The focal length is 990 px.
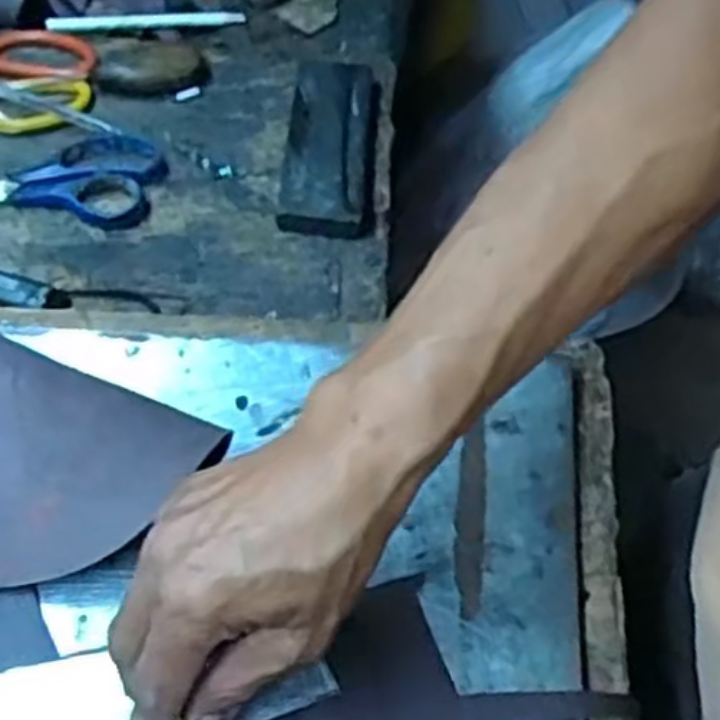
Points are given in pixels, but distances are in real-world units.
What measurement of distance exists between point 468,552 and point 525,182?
0.169 m

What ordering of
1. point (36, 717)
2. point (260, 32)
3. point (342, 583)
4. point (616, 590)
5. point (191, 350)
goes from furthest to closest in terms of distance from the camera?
point (260, 32), point (191, 350), point (616, 590), point (36, 717), point (342, 583)

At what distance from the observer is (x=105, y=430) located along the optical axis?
1.402ft

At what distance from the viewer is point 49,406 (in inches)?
16.87

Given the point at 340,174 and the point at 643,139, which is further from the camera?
the point at 340,174

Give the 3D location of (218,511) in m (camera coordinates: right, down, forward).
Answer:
(-0.051, 0.055, 0.353)

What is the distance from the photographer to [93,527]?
1.379ft

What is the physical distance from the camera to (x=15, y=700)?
1.325 ft

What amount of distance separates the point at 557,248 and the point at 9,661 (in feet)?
0.931

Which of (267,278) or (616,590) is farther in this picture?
(267,278)

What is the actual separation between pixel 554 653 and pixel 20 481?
24.5cm

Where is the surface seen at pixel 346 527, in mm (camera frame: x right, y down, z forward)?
(-5, 59, 345)

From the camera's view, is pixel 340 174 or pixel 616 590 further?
pixel 340 174

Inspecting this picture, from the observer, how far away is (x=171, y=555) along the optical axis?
34.5cm

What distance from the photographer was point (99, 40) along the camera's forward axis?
710 mm

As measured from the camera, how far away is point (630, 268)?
1.257 feet

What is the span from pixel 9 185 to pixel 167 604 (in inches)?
14.48

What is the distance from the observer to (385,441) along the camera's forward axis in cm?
35.1

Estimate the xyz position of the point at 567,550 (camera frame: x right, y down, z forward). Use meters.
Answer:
(0.094, 0.087, 0.456)

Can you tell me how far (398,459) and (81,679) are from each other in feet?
0.579

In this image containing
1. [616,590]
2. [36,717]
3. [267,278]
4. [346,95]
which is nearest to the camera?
[36,717]

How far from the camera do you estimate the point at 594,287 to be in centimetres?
37.7

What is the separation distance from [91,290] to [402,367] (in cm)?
27.8
